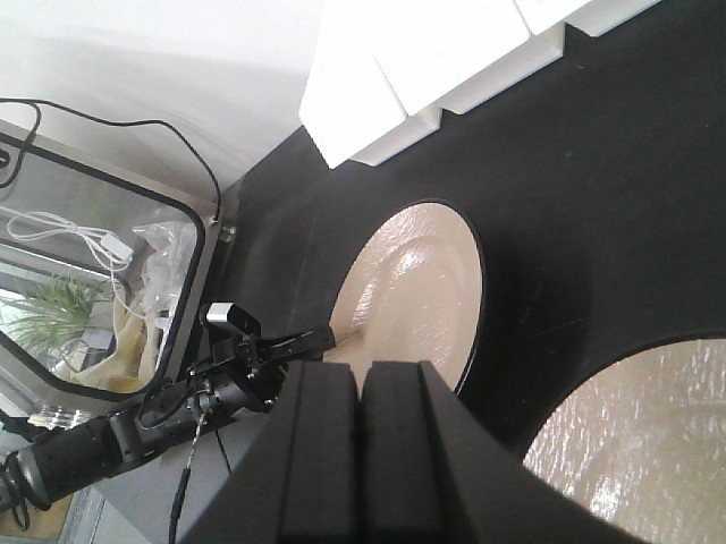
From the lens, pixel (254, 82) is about 98 centimetres away.
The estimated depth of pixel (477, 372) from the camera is 41 centimetres.
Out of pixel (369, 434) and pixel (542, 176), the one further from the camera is pixel (542, 176).
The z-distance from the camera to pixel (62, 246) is 99 centimetres.
